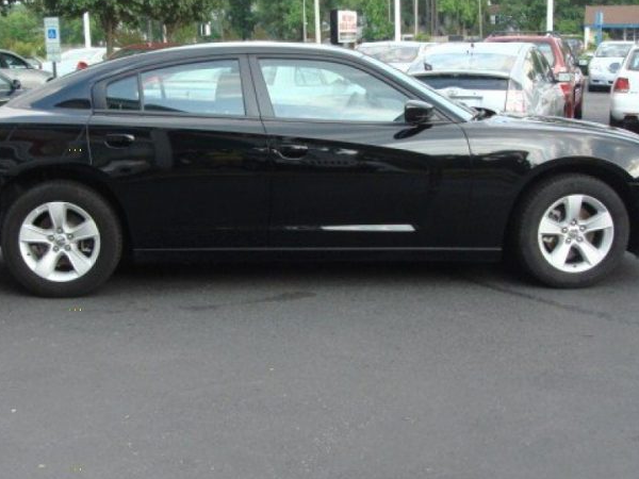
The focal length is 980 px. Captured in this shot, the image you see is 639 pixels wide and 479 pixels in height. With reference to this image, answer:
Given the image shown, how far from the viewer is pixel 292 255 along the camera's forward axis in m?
6.14

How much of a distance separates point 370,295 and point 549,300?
109 centimetres

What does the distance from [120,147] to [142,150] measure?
13 centimetres

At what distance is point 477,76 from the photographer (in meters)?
11.0

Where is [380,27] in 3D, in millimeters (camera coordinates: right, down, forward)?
(4689, -16312, 75884)

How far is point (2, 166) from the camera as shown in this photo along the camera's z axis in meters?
5.93

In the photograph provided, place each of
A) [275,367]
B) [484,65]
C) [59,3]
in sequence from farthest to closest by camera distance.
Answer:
1. [59,3]
2. [484,65]
3. [275,367]

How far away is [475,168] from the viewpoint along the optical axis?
6072 millimetres

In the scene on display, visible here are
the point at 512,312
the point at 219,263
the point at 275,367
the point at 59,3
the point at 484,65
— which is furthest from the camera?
the point at 59,3

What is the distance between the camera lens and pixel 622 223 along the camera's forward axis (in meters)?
6.25

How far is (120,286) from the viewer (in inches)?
251

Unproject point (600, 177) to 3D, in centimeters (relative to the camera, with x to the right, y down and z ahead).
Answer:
(178, -40, 633)

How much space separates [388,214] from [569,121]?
149 centimetres

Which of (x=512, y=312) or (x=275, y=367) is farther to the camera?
(x=512, y=312)

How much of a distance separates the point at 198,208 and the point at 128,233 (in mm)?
487

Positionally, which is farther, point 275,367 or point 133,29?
point 133,29

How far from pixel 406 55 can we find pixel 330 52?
16.2m

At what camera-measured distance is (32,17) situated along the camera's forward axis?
74568mm

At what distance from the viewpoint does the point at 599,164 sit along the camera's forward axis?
6.22m

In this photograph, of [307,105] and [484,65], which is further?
[484,65]

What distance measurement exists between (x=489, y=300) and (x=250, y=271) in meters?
1.67

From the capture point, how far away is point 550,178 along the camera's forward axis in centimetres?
624

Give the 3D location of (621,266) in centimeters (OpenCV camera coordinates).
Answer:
(210, 19, 691)
